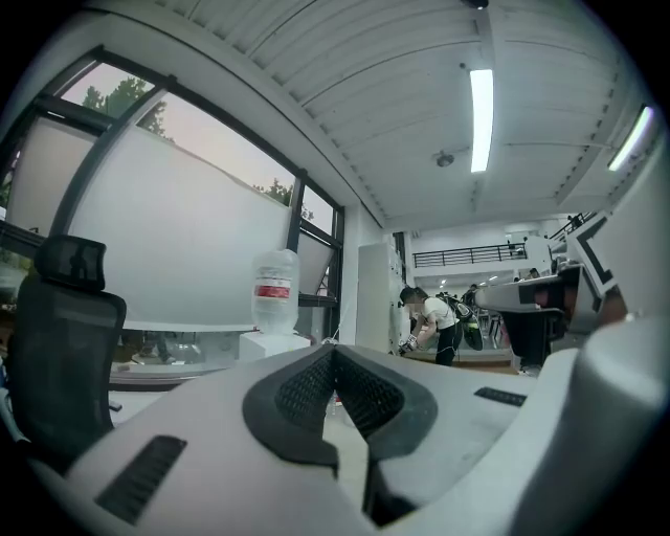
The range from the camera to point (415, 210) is 2.9 metres.
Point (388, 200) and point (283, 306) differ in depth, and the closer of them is point (283, 306).
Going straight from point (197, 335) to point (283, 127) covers 2.0 metres.
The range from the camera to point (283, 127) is 1.2 metres.
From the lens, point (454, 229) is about 5.9 metres away.
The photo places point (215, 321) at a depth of 1.0 metres.
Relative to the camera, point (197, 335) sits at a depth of 0.9 metres.
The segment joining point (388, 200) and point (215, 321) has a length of 3.0 metres.
